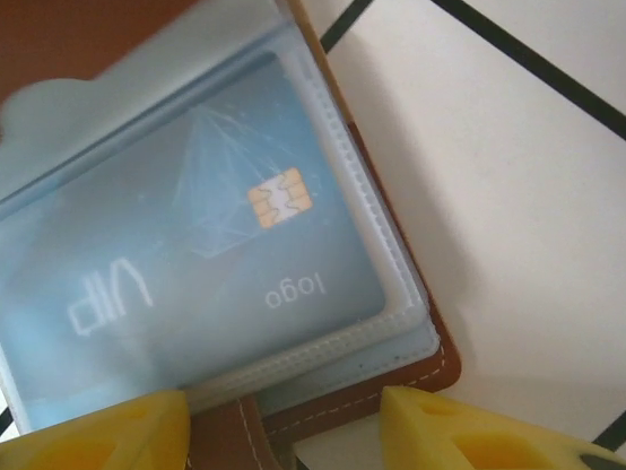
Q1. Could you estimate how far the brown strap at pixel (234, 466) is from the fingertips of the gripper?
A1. 1.4 cm

